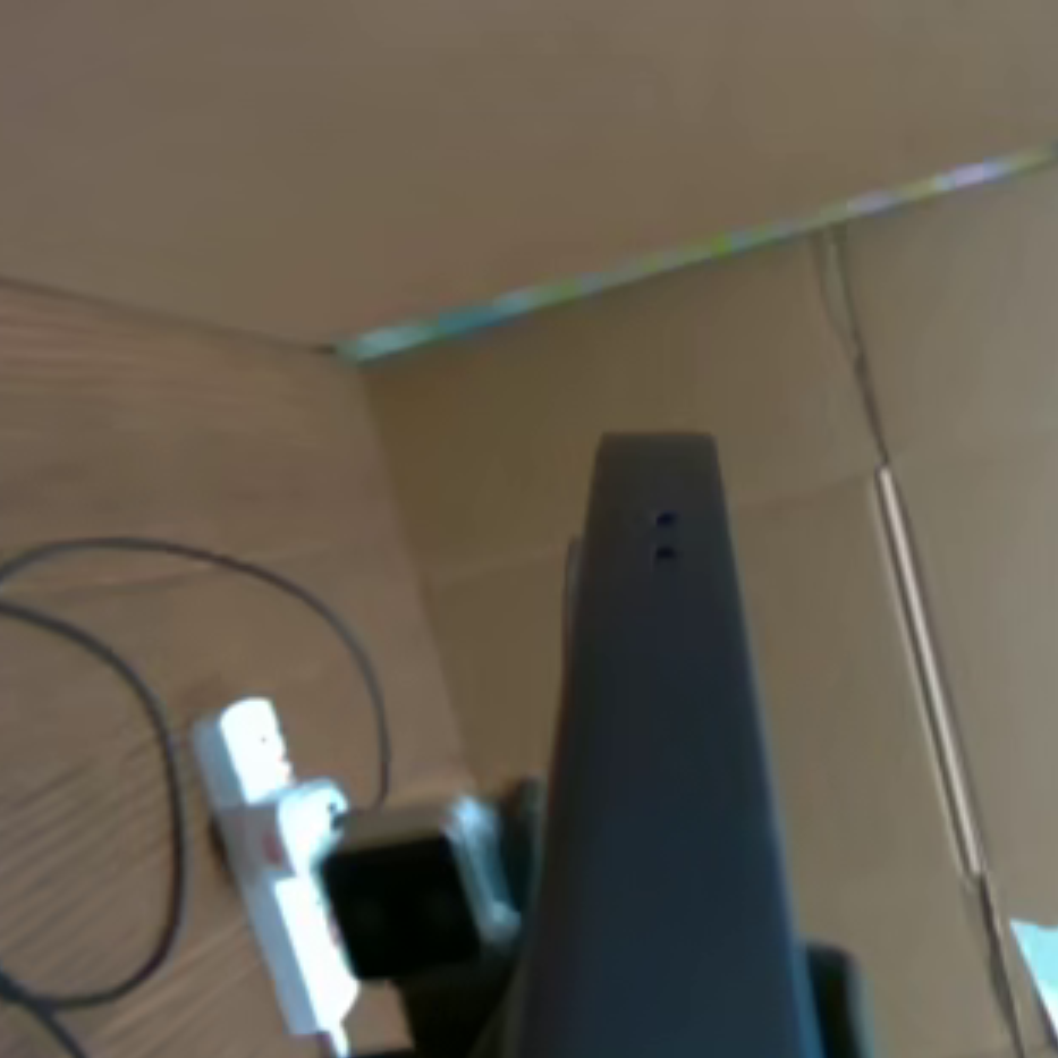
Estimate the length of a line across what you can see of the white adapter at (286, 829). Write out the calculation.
Real size ≈ 20.7 cm
Edge pixels: (244, 703), (347, 1013)
Size in pixels = √((347 - 244)² + (1013 - 703)²) = 327 px
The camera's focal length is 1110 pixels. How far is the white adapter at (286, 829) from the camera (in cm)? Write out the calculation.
Distance = focal length · real size / size in pixels = 1110 · 20.7 / 327 = 70.3 cm
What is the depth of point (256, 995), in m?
0.654
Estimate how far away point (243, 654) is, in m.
0.730
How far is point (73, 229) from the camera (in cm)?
54.6
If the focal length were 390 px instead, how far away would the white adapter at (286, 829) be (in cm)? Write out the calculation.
Distance = focal length · real size / size in pixels = 390 · 20.7 / 327 = 24.7 cm
